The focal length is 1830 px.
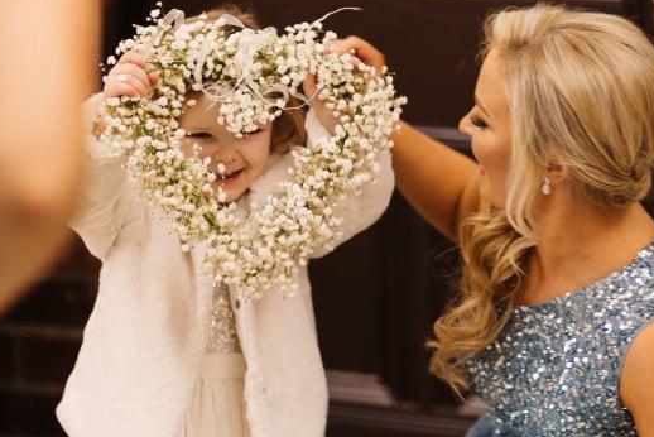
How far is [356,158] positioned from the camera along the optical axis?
2.50m

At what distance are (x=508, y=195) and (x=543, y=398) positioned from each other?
29 cm

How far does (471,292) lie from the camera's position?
2695 millimetres

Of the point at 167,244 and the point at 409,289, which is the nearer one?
the point at 167,244

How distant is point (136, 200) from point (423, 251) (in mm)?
1165

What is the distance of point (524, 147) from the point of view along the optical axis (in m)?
2.52

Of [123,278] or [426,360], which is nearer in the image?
[123,278]

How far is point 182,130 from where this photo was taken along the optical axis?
243 centimetres

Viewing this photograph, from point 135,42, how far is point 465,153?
3.73 feet

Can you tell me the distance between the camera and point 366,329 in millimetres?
3723

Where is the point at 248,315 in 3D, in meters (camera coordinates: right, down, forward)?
(-0.11, 0.14, 2.56)

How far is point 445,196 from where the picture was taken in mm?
2868

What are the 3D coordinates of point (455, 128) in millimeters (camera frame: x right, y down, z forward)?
(247, -174, 3525)

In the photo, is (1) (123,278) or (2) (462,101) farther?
(2) (462,101)

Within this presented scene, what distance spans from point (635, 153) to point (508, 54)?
238mm

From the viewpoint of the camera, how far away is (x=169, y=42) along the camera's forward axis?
97.5 inches

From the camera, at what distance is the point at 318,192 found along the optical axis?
2488 mm

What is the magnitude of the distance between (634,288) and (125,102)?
73 cm

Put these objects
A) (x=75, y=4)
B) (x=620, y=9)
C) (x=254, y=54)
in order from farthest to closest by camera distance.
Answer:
(x=620, y=9) > (x=254, y=54) > (x=75, y=4)

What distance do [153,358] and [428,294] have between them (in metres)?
1.19

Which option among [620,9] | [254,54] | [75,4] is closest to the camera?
[75,4]

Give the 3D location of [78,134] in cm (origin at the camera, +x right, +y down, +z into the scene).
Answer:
(-17, -6, 122)

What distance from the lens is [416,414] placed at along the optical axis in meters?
3.73
